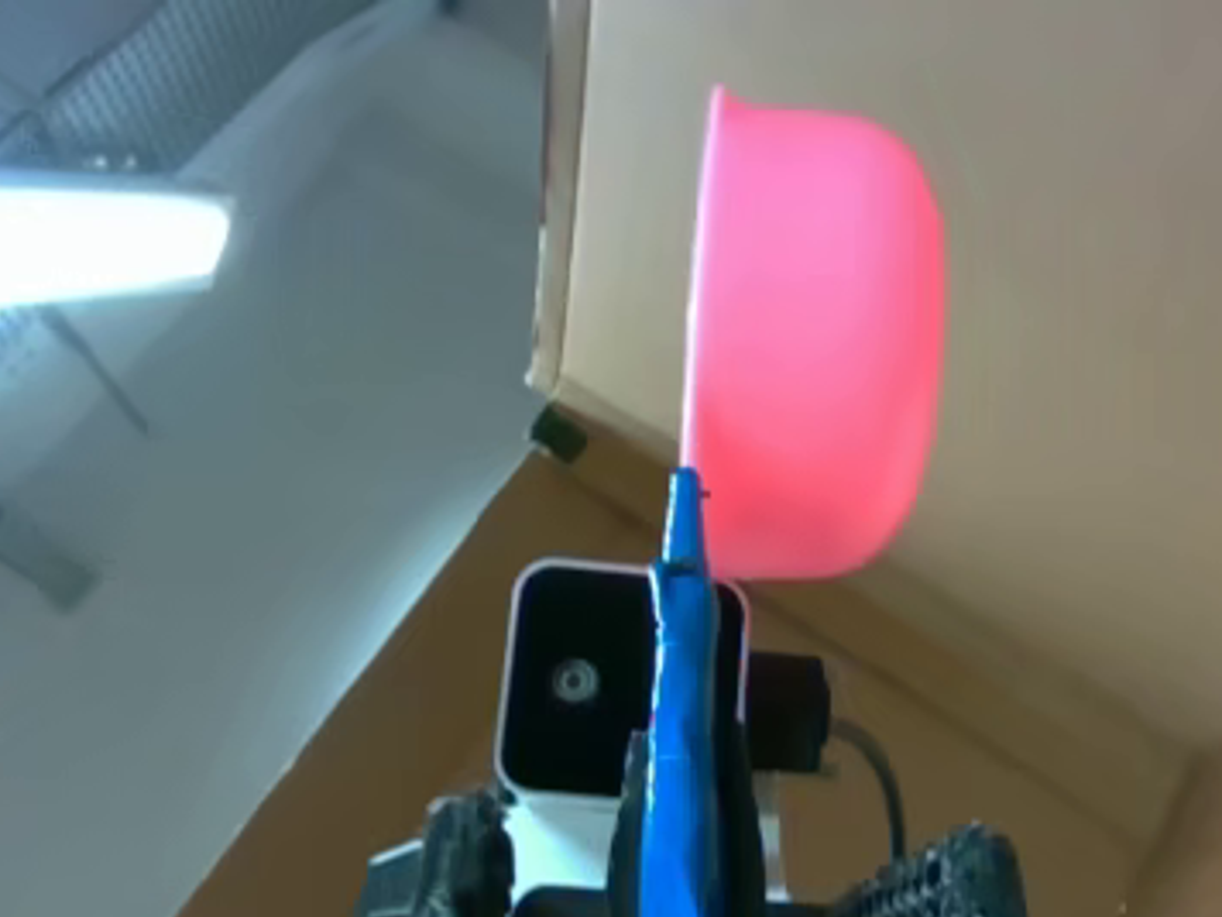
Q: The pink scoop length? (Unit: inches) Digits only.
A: 2.4
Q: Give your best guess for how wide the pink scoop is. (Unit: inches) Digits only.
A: 1.3
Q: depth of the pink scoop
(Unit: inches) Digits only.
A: 5.4
